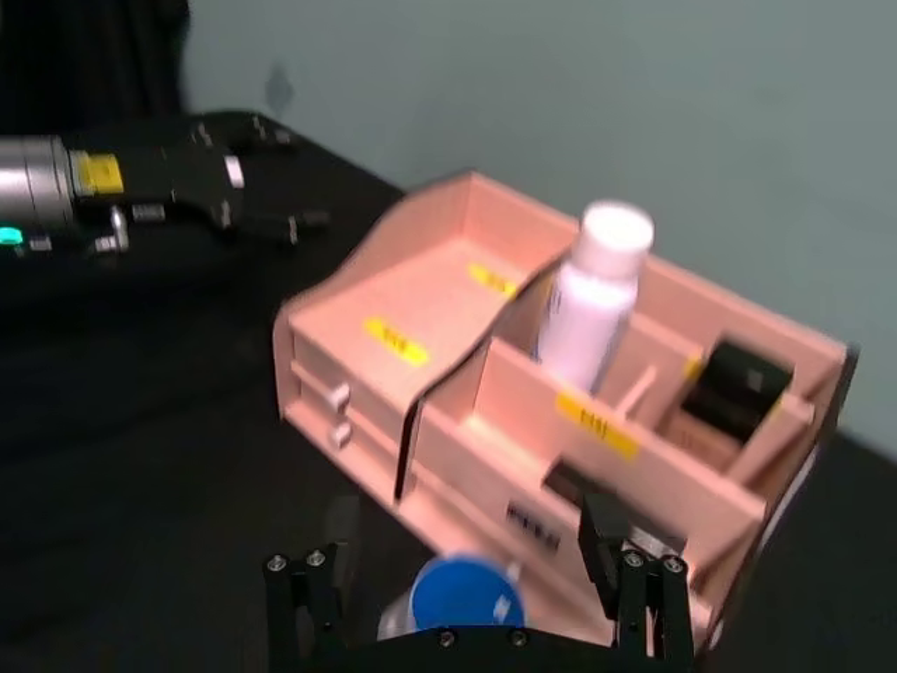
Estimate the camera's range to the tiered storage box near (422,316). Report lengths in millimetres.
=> 361
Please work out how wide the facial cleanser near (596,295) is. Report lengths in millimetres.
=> 39
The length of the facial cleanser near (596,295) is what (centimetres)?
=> 9.7
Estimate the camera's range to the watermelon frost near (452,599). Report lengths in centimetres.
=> 24.9
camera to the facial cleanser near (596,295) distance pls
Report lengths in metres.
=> 0.269
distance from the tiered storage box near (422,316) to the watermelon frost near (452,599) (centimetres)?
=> 17.4
